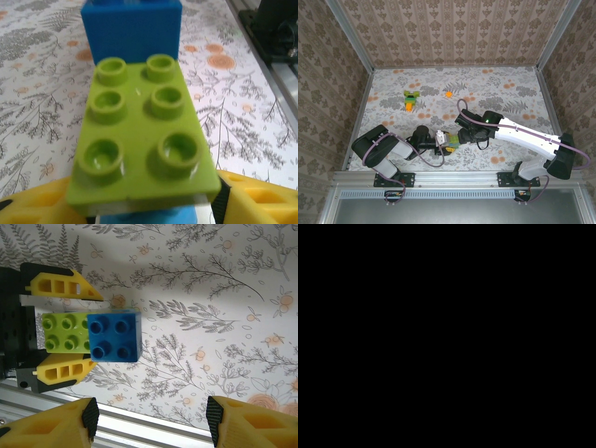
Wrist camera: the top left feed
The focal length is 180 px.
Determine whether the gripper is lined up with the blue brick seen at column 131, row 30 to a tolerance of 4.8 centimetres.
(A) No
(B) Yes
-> (A)
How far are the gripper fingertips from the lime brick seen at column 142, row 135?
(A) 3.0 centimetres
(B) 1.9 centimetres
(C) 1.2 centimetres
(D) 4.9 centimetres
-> (D)
